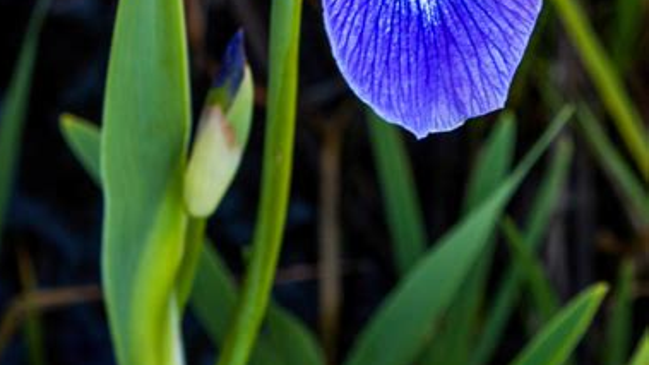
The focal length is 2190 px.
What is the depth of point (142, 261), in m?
0.33
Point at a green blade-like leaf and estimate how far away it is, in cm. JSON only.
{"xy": [148, 199], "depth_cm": 32.6}
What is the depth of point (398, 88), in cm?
28.2
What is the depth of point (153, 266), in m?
0.33
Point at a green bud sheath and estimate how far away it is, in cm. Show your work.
Pixel: (220, 134)
Opposite edges: (199, 216), (242, 33)
Apparent size = √((242 − 199)² + (216 − 33)²) = 188 px
Actual size ≈ 2.8 cm
Depth = focal length × actual size / apparent size = 2190 × 2.8 / 188 = 32.6 cm
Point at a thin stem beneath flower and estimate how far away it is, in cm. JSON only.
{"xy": [264, 221], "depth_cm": 32.1}
